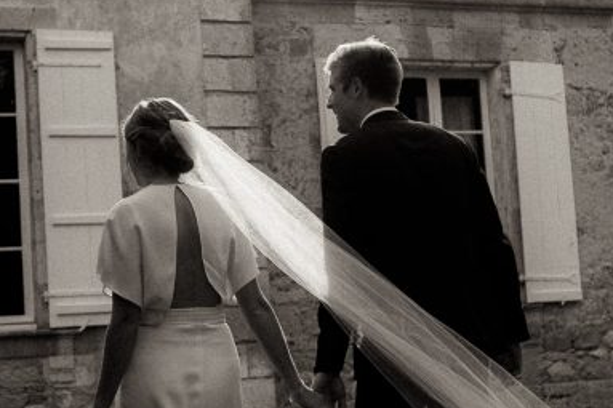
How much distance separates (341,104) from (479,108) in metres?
6.91

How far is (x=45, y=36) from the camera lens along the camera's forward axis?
28.4 ft

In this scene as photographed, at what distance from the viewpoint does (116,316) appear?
3457 millimetres

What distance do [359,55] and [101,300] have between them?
201 inches

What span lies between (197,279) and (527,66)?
7.38 m

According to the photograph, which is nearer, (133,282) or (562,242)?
(133,282)

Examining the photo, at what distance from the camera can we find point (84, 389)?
8.53 m

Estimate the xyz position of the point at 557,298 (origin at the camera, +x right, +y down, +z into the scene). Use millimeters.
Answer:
(2087, 785, 10290)

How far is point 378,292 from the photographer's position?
3.49 m

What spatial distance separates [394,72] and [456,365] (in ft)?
3.16

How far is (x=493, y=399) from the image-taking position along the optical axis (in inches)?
132

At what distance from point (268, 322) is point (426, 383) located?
1.78ft

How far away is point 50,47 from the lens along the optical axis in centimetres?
864

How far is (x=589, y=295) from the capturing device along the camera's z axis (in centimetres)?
1051

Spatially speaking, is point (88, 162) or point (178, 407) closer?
point (178, 407)

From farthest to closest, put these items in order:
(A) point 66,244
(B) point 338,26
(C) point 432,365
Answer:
(B) point 338,26, (A) point 66,244, (C) point 432,365

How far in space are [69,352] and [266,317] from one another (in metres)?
5.14

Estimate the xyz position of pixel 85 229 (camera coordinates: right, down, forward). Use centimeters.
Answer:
(-154, 18, 857)

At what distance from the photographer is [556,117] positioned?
34.4 ft

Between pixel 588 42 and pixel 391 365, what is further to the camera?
pixel 588 42

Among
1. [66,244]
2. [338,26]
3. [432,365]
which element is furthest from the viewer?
[338,26]

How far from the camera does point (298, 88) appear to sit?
9.79 meters

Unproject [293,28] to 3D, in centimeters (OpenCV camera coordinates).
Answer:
(-10, -140, 985)
